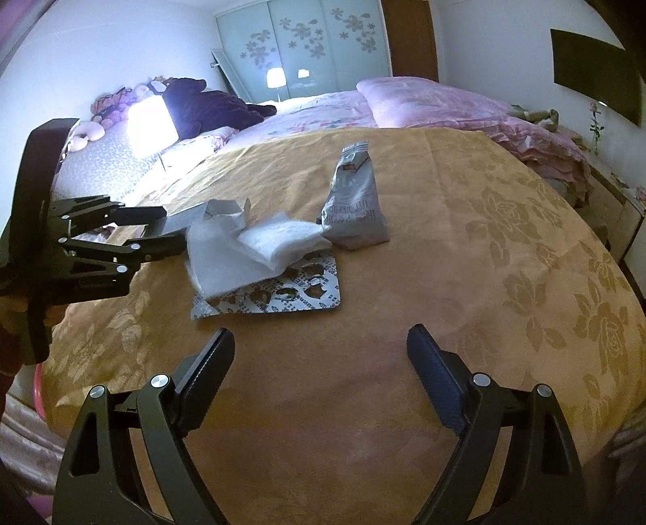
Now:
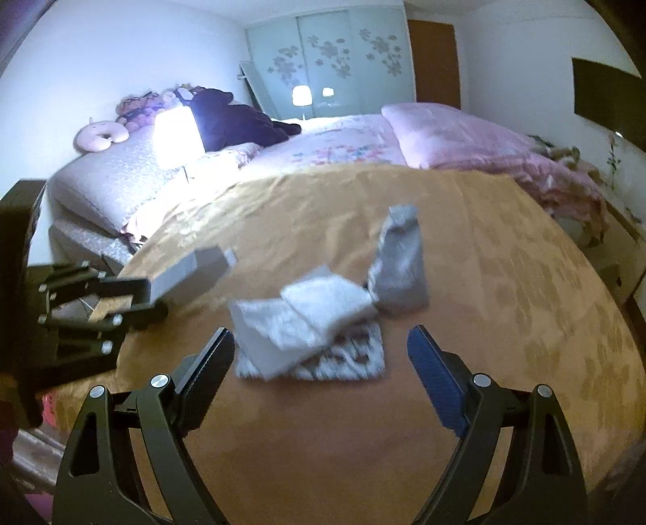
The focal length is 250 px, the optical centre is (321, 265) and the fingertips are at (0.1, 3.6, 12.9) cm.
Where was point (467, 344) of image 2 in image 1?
[434, 276]
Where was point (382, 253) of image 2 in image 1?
[334, 190]
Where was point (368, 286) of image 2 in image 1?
[321, 222]
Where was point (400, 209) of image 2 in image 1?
[352, 147]
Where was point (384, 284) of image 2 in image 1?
[336, 216]
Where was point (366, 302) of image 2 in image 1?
[317, 233]
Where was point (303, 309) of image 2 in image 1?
[254, 244]
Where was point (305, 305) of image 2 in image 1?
[256, 241]
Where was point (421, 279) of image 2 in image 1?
[376, 211]
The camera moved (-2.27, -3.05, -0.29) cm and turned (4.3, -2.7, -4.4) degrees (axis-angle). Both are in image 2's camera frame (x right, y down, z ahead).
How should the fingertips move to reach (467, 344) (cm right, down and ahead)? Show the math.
Same point in image 1: (434, 276)
Lens distortion: too large to triangulate
Depth by eye ≈ 13.9 cm
Right of the camera ≈ 9.7 cm
Down from the camera ≈ 5.2 cm
Offset = (right, down, depth) - fingertips = (9.7, 5.2, 13.9) - (0.1, 3.6, 12.9) = (9.6, 1.6, 1.0) cm
Between the fingers? no
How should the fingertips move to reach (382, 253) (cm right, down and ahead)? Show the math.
Same point in image 1: (334, 190)
Lens distortion: small
Without the rotation = (334, 190) rotated by (-4.3, 2.7, 4.4) degrees = (350, 211)
Disparity in y = 211 - 253 = -42 px
Pixels from centre = 211 - 265 = -54 px
Depth = (focal length * move down - pixels from centre * move ahead) / disparity = (250 * (-3.05) - (-54) * (-0.29)) / (-42) = (-762.5 - 15.66) / (-42) = -778.16 / (-42) = 18.5 cm
Right of the camera = (x - centre x) * depth / focal length = (382 - 321) * 18.5 / 250 = 4.5 cm
Down from the camera = (y - centre y) * depth / focal length = (253 - 265) * 18.5 / 250 = -0.9 cm
Offset = (right, down, depth) - fingertips = (4.5, -0.9, 18.5) - (0.1, 3.6, 12.9) = (4.4, -4.5, 5.6) cm
Between the fingers? no
